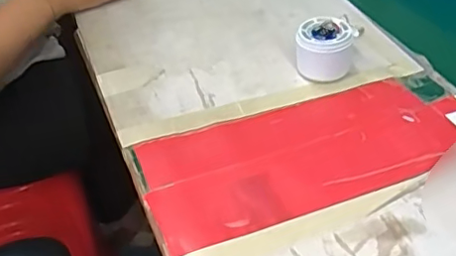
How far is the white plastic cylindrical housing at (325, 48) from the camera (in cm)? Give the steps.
Edges: (296, 33), (362, 33)
Physical span ≈ 7.2 cm
Apparent span = 362 − 296 = 66 px
Focal length ≈ 560 px
Depth = focal length × physical span / apparent span = 560 × 7.2 / 66 = 61.1 cm
